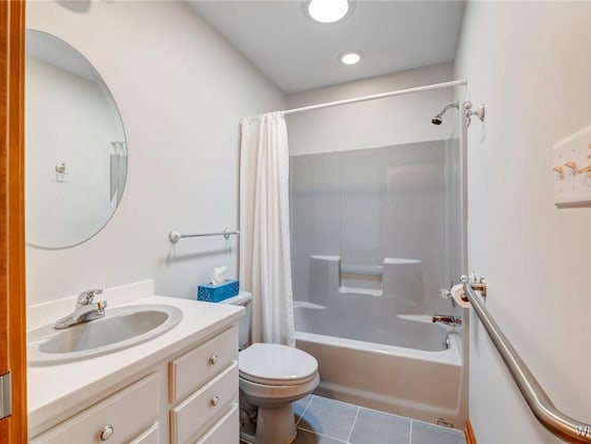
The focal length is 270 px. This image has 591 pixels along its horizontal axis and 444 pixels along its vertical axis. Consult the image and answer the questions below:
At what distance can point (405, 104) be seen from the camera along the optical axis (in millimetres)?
2270

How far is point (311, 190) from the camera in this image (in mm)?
2611

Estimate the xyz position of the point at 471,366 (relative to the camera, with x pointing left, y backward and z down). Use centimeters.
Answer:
(-92, -139, 75)

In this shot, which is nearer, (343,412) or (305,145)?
(343,412)

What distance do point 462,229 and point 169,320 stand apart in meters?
1.53

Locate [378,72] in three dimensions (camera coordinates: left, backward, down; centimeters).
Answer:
(-70, -228, -126)

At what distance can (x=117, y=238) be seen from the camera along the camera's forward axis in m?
1.22

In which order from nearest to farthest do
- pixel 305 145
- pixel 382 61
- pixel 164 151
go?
pixel 164 151, pixel 382 61, pixel 305 145

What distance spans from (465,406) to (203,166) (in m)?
2.04

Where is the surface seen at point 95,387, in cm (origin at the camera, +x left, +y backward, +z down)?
(45, -64, 37)

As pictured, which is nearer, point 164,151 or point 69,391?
point 69,391

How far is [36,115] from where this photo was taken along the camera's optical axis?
0.99 meters

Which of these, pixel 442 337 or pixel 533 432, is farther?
pixel 442 337

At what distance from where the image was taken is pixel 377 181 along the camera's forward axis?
238 centimetres

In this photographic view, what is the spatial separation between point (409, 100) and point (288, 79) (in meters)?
1.05

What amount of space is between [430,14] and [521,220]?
153 centimetres

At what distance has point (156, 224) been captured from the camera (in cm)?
139

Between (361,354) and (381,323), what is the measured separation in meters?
0.68

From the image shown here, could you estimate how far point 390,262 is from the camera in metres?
2.31

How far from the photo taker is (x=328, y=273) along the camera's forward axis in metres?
2.51

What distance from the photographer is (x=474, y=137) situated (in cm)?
129

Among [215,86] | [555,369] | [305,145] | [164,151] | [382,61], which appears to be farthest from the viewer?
[305,145]

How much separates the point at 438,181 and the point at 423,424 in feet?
5.48
